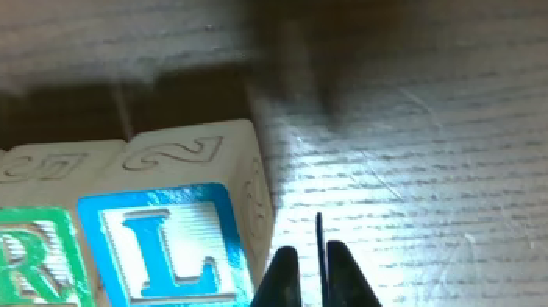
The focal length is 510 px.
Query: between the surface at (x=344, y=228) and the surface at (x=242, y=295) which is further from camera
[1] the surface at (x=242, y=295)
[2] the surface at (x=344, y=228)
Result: 2
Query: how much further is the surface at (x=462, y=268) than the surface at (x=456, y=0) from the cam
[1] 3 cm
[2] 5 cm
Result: 1
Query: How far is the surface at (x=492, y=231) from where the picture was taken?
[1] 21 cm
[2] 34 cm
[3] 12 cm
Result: 3
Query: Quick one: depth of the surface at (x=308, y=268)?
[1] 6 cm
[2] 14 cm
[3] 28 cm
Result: 2
